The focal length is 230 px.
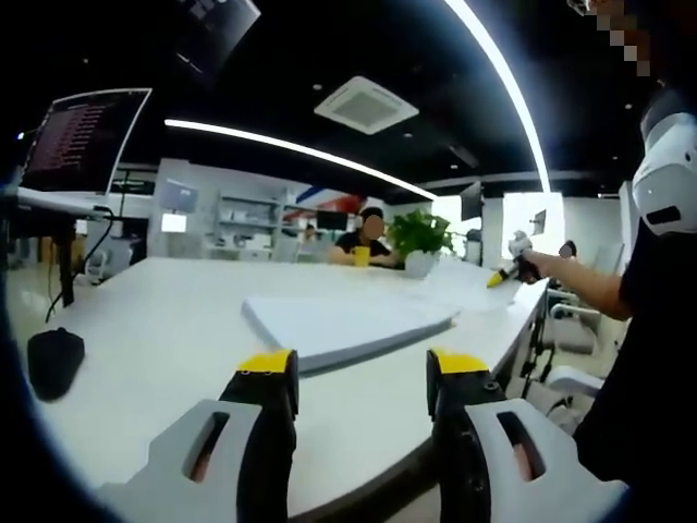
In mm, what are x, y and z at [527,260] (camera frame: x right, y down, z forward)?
(421, 13, 465)

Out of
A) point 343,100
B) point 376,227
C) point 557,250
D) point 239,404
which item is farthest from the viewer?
point 557,250

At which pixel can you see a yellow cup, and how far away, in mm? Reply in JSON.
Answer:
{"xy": [361, 256], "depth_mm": 1410}

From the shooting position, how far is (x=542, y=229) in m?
2.35

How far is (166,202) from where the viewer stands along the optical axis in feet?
6.76

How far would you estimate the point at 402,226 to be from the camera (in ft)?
3.29

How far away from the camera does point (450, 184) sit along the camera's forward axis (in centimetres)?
543.5

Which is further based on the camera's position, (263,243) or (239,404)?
(263,243)

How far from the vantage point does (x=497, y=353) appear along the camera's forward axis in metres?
0.24

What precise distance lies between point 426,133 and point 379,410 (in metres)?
3.96

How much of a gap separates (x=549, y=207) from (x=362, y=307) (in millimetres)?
5983

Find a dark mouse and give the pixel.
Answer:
(53, 361)

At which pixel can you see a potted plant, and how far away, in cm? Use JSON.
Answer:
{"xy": [419, 240], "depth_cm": 97.0}

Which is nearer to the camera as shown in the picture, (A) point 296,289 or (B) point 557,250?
(A) point 296,289

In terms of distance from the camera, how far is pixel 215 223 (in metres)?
4.44

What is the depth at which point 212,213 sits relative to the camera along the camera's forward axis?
4393 millimetres

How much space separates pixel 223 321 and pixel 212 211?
5276 mm

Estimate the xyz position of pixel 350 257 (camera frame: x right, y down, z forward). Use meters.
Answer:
(-0.059, 0.012, 1.479)

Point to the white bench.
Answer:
(164,327)

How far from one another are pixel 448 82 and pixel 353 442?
3013mm

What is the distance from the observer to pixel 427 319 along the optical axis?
32.5 centimetres
